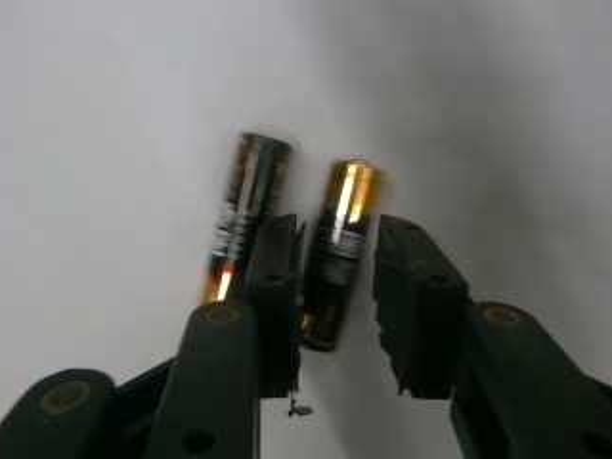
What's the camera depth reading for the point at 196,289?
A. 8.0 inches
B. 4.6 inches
B. 4.6 inches
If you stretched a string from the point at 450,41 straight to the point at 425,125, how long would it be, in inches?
0.9 inches
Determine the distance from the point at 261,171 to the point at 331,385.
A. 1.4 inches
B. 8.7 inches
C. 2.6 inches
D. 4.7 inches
C. 2.6 inches
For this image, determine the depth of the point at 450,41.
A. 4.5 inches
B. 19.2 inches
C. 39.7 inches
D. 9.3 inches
A. 4.5 inches
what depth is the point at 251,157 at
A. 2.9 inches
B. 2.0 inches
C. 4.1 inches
C. 4.1 inches
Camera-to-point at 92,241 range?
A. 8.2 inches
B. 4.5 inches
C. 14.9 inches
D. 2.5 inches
B. 4.5 inches
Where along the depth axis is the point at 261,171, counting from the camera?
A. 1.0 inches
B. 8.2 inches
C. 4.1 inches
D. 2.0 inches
C. 4.1 inches
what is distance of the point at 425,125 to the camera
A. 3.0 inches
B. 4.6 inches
B. 4.6 inches
